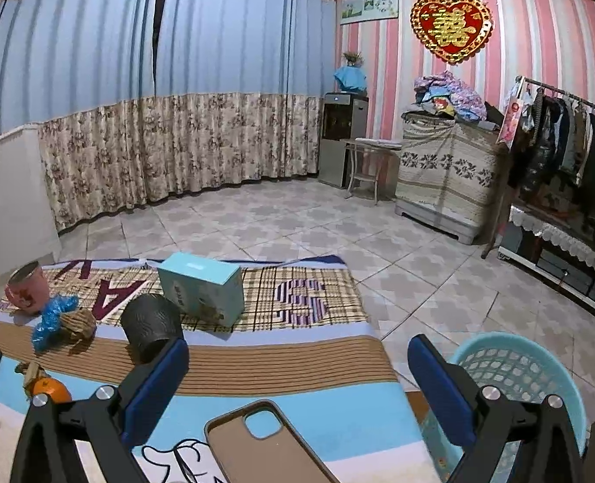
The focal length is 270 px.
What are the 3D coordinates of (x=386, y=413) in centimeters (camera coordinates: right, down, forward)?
(9.0, 17.1, 21.8)

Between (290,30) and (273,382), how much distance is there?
3.065 m

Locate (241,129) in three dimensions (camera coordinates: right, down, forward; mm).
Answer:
(-548, -1105, 2438)

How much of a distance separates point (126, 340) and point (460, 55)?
110.03 inches

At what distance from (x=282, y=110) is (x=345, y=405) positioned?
110.68 inches

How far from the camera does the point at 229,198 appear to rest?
7.703 feet

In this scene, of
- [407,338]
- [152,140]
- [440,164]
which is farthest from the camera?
[152,140]

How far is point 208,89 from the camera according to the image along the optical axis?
206.4 centimetres

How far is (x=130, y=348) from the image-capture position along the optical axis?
0.270 meters

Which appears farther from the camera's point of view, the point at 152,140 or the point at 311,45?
the point at 311,45

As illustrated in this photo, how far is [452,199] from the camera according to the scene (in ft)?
5.703

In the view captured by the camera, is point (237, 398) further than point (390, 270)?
No

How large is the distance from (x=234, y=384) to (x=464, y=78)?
8.669 feet

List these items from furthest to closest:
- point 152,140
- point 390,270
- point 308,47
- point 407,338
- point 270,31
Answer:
point 308,47
point 270,31
point 152,140
point 390,270
point 407,338

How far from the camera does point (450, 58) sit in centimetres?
171.0

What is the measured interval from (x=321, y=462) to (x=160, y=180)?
2.417 meters

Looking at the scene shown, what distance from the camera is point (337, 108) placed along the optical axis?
2.570 meters

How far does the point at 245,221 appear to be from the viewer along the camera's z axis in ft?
6.161

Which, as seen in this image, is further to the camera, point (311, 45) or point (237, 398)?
point (311, 45)

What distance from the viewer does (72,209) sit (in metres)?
1.651

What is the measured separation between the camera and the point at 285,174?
9.607 ft

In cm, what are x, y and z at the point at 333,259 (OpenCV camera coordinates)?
(6.9, 3.4, 51.0)

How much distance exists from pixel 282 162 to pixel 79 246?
2.151 m
